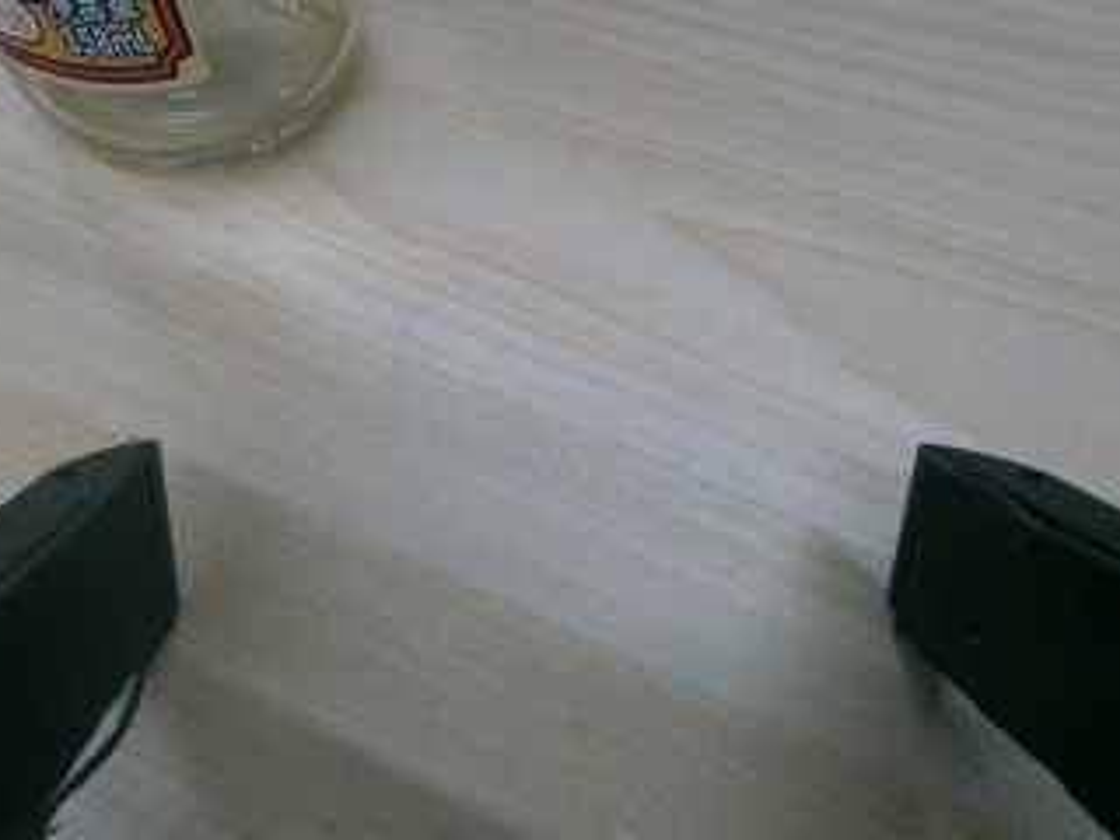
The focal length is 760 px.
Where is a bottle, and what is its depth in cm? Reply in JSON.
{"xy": [180, 82], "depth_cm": 11.0}
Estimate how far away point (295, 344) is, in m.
0.115
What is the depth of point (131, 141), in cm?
12.3
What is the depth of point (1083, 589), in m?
0.062
